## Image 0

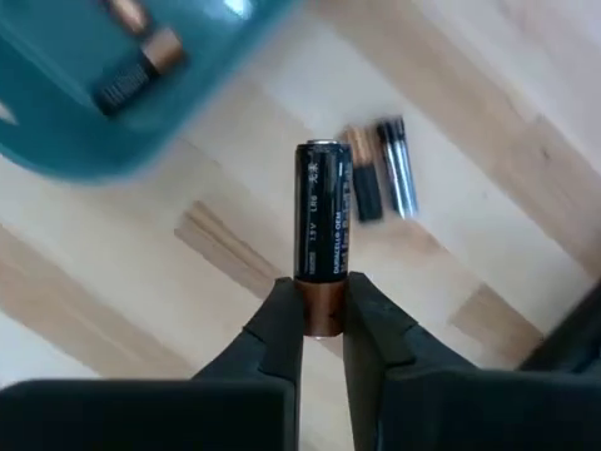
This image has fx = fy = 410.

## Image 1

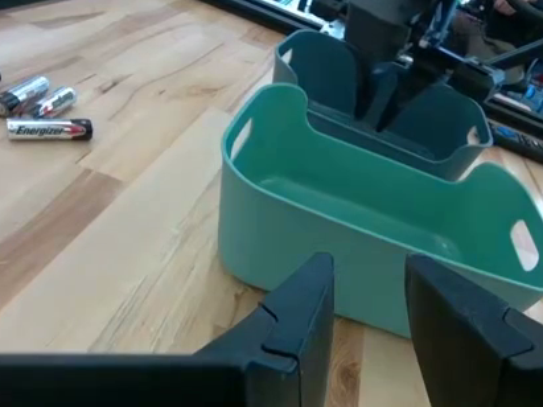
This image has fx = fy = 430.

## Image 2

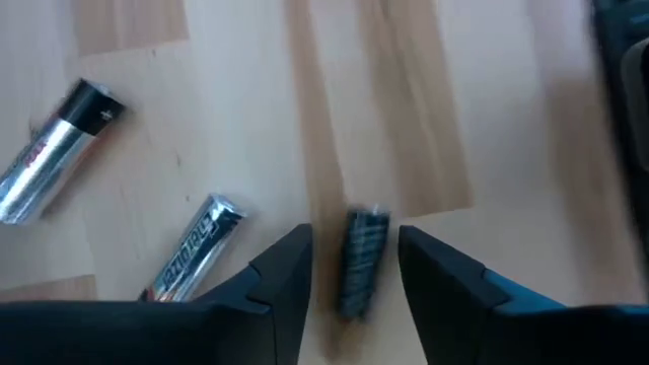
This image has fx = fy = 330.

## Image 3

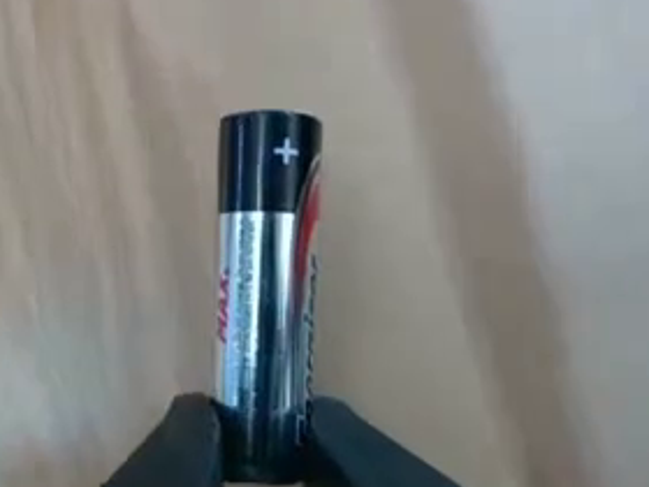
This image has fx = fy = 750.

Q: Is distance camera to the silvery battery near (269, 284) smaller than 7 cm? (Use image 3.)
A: no
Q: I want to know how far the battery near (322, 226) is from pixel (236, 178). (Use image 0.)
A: ~12.2 cm
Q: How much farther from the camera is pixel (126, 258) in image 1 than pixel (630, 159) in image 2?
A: 15.5 cm
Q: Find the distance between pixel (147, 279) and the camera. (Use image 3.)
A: ~12.7 cm
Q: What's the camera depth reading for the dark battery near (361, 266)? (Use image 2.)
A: ~10.8 cm
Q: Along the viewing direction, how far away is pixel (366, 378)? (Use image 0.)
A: ~7.5 cm
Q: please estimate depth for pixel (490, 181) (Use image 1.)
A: ~33.6 cm
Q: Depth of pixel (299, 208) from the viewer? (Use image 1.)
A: ~22.3 cm
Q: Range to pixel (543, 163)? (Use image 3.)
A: ~13.8 cm
